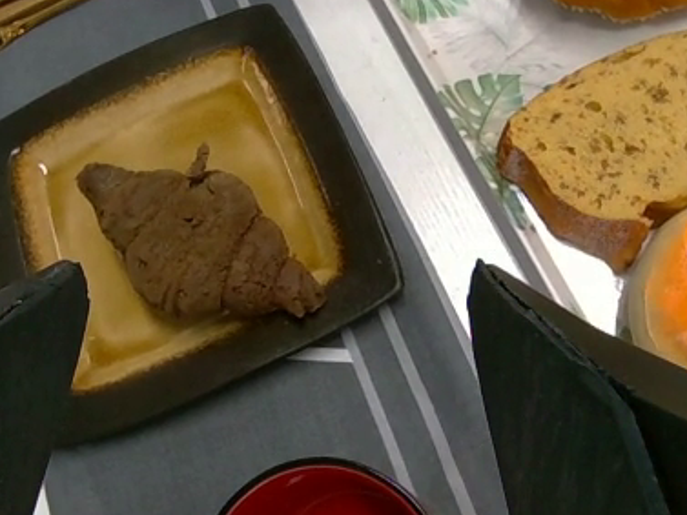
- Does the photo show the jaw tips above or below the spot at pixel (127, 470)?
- Above
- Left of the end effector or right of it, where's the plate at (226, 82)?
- Left
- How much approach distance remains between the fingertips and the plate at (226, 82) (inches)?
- About 9in
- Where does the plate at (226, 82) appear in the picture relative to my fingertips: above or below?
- Above
